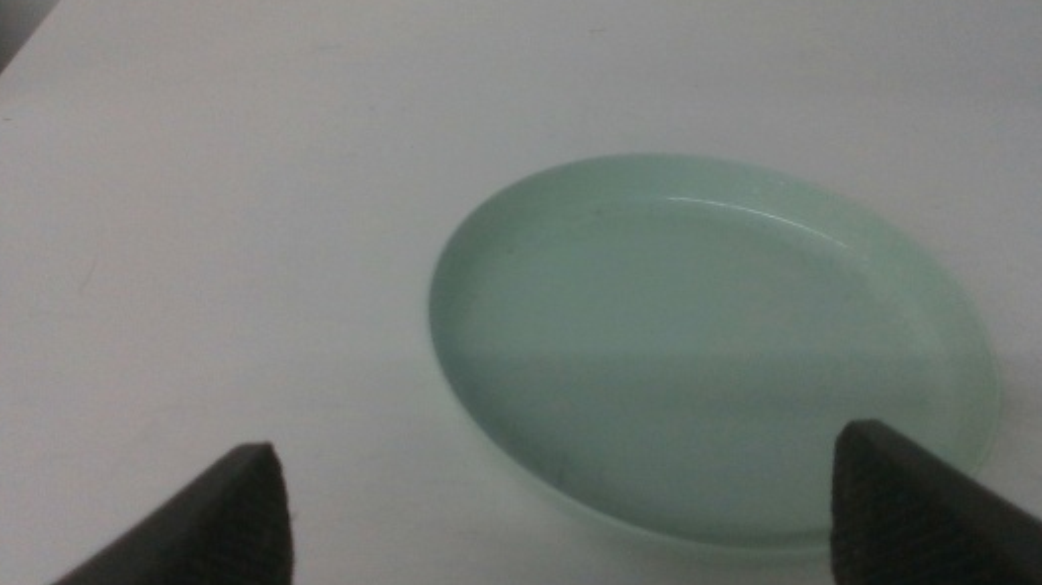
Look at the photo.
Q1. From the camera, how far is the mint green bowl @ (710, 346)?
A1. 0.303 metres

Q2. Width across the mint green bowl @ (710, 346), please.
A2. 0.181 metres

